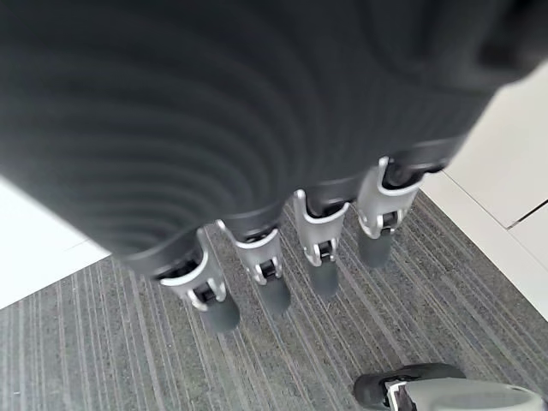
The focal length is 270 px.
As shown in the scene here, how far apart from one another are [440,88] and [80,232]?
0.105 m

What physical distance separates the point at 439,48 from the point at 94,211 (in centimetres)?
9.1

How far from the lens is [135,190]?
0.220 feet

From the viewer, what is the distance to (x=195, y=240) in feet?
0.336

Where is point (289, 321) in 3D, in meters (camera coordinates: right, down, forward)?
(0.015, 0.160, 0.435)

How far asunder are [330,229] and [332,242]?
0.54 inches

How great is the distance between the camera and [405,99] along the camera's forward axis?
0.234ft

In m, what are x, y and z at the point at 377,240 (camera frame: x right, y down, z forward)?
(0.055, 0.010, 0.153)

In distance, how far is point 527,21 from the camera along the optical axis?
0.053m

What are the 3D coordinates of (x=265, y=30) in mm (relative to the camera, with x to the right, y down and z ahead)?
(-3, -35, 49)

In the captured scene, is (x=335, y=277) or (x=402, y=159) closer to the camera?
(x=402, y=159)

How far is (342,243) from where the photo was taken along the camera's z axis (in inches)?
18.49

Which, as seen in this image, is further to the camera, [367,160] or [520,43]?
[367,160]

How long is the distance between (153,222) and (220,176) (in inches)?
1.01

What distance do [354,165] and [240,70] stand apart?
4.9 centimetres

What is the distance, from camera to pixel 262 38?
0.165ft

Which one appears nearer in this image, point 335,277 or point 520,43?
point 520,43

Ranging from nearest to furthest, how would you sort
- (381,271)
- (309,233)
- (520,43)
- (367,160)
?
1. (520,43)
2. (367,160)
3. (309,233)
4. (381,271)

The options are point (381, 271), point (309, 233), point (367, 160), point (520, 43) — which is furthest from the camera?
point (381, 271)

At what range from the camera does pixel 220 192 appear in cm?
7.7

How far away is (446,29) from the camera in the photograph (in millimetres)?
55

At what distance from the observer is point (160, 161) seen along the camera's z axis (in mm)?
63
